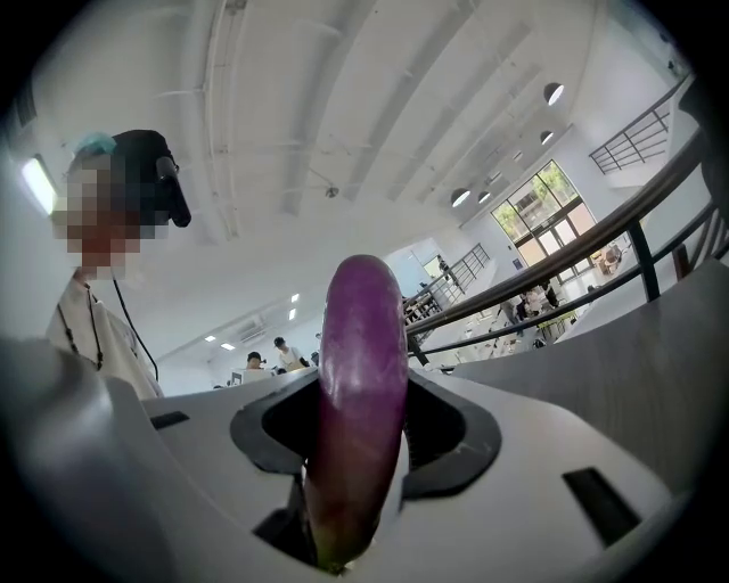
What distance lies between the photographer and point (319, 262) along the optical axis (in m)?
2.89

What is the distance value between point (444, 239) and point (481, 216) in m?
2.31

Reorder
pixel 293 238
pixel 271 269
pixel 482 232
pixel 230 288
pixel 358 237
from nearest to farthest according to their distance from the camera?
pixel 230 288 < pixel 271 269 < pixel 293 238 < pixel 358 237 < pixel 482 232

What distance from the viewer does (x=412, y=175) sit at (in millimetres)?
3837

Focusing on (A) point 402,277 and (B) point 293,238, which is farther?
(A) point 402,277

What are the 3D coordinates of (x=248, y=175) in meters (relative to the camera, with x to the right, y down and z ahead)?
(-1.620, -1.509, 1.876)

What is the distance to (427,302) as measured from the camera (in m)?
4.47

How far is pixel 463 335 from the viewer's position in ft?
12.71

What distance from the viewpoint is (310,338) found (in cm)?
656.6

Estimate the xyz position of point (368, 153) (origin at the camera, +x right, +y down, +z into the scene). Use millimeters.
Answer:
(50, -2555, 2862)

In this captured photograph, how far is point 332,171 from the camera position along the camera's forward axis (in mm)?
2826

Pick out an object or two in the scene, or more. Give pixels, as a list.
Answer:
- eggplant (361, 387)

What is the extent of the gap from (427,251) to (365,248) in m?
3.27

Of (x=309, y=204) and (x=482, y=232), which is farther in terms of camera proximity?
(x=482, y=232)

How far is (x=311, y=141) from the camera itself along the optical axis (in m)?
1.93

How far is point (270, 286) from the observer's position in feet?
7.70

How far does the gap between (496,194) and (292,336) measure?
31.405ft

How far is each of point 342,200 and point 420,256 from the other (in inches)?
141.11
